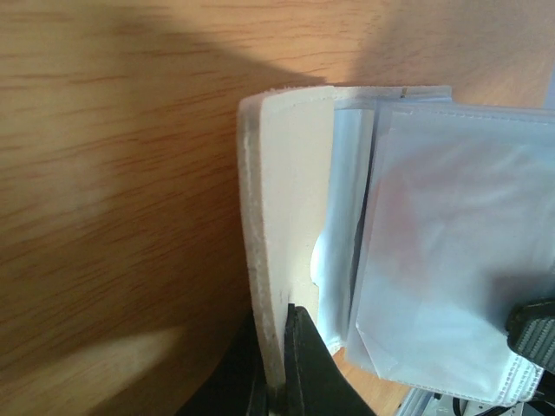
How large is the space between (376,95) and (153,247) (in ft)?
0.26

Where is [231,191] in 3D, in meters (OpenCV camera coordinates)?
(-0.010, -0.003, 0.077)

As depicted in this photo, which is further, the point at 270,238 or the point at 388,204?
the point at 388,204

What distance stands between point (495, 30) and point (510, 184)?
0.543ft

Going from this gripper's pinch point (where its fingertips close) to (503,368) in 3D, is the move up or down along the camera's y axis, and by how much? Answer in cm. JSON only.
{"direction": "down", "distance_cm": 2.1}

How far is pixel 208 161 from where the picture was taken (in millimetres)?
70

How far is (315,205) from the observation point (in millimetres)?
91

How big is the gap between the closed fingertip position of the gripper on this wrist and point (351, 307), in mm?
33

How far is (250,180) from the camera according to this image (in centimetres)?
6.3

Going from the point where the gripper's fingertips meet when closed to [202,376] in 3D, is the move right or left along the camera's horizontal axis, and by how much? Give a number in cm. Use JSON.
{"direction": "left", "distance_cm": 1.9}

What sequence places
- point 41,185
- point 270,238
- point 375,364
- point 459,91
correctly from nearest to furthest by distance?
point 41,185
point 270,238
point 375,364
point 459,91

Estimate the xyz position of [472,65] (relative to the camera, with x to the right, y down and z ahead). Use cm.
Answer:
(11.0, -7.8, 18.8)

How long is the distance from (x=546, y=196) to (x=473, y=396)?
0.243 feet

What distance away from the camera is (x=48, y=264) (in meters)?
0.05

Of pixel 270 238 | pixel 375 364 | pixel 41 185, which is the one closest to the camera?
pixel 41 185

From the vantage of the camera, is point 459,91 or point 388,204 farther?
point 459,91

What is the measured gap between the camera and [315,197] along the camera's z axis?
0.295 ft

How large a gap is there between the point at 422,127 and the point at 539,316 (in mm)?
62

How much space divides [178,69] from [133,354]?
0.184ft

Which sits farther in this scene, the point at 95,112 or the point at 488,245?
the point at 488,245

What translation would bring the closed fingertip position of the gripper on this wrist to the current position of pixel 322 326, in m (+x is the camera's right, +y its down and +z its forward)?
(0.015, 0.006, 0.017)

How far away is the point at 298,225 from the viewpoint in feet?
0.28

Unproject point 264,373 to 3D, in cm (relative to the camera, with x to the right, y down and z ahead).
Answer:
(-0.2, 3.5, 7.0)

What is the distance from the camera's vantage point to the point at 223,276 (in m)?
0.08

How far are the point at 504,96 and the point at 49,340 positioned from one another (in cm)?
32.9

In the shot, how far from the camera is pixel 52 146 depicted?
0.05 m

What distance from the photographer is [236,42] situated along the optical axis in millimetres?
68
